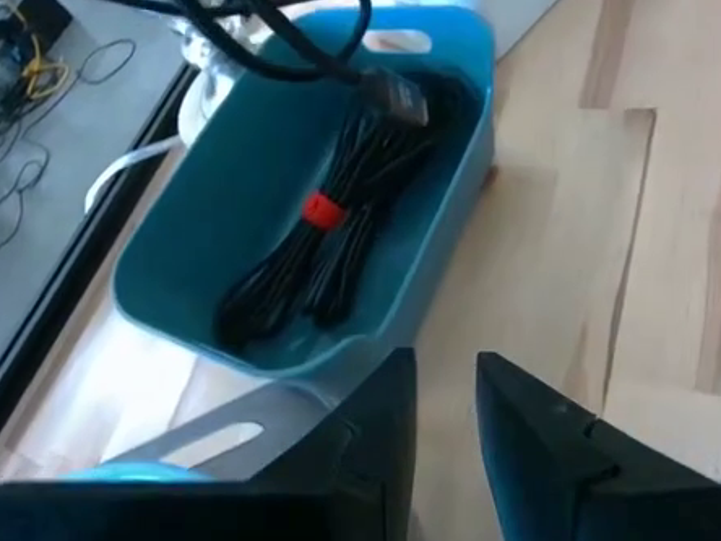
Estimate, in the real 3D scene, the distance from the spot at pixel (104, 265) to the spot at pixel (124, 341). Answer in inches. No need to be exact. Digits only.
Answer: 3
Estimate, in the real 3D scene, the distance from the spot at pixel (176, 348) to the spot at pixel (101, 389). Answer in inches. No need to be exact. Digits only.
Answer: 2
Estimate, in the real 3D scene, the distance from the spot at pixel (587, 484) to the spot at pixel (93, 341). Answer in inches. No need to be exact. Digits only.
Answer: 15
